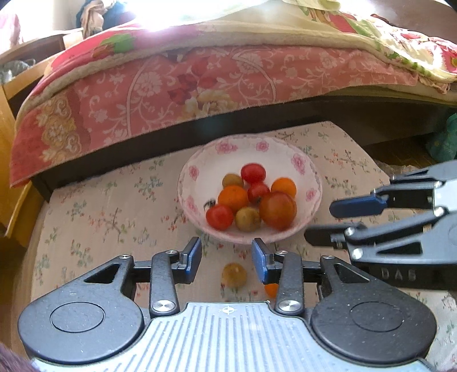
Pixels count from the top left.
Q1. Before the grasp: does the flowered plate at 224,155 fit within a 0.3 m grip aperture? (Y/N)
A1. Y

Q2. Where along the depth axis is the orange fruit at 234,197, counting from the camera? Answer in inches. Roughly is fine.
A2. 10 in

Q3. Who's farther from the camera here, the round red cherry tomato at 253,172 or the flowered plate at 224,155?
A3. The flowered plate

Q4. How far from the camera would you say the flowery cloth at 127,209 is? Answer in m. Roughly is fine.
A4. 0.28 m

